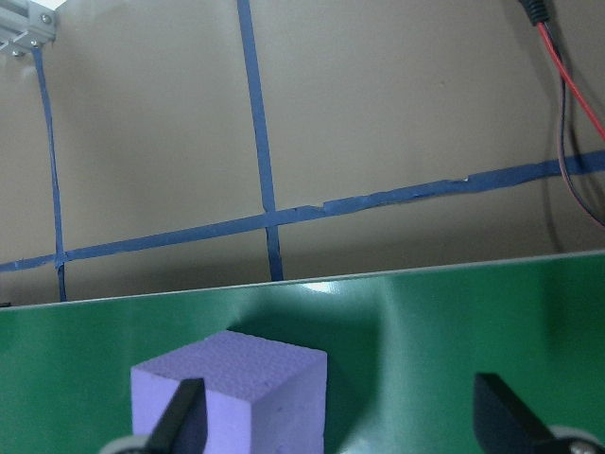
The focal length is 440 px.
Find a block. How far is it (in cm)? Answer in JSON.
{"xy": [266, 385], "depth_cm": 17.8}
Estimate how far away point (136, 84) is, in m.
0.373
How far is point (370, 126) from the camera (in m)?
0.272
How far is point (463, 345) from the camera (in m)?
0.179
